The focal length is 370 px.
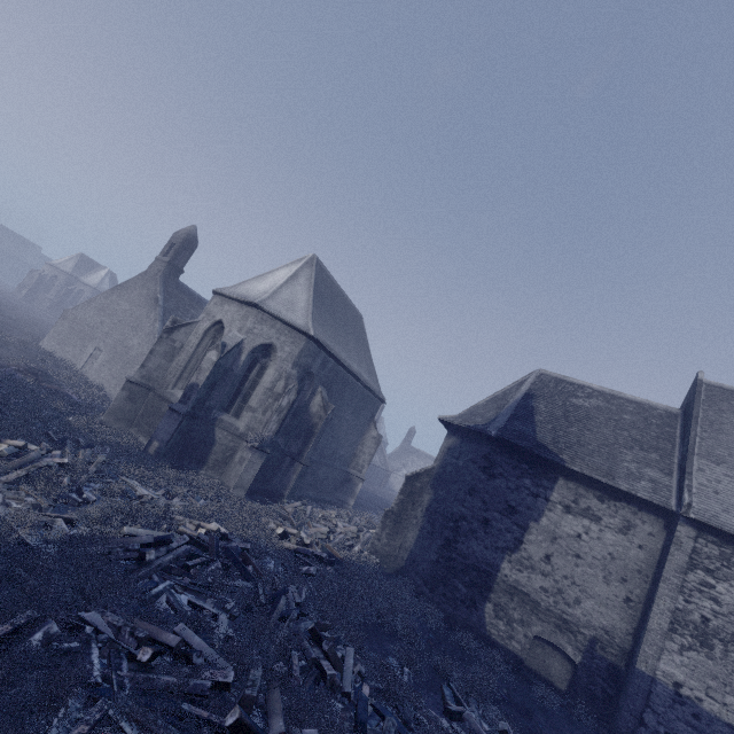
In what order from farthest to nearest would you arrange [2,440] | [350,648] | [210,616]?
1. [2,440]
2. [350,648]
3. [210,616]

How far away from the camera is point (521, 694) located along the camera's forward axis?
10.9 m

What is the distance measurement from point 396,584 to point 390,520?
354cm

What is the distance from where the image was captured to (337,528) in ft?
56.6

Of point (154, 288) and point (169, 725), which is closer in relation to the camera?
point (169, 725)

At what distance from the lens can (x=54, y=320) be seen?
5612 centimetres

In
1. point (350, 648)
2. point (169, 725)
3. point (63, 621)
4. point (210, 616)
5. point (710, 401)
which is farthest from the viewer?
point (710, 401)

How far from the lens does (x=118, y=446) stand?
1282cm

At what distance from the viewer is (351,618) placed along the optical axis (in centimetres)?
940

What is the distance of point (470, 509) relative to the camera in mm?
14398

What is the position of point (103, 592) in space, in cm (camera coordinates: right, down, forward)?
(-423, 362, 589)

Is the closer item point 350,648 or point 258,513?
point 350,648

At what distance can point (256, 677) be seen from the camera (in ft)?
18.4

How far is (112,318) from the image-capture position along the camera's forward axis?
26125 mm

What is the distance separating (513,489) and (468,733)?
27.5 ft

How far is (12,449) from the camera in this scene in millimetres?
8891

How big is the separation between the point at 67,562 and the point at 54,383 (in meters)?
14.5

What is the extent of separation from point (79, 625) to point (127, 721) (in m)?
1.63

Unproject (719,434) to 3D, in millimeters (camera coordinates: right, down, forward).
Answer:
(13055, 2484, 13586)

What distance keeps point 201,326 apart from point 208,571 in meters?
11.4

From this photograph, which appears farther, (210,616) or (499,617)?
(499,617)

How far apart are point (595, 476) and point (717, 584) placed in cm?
394

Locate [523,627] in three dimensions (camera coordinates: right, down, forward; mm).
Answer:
(5315, 8859, 12461)
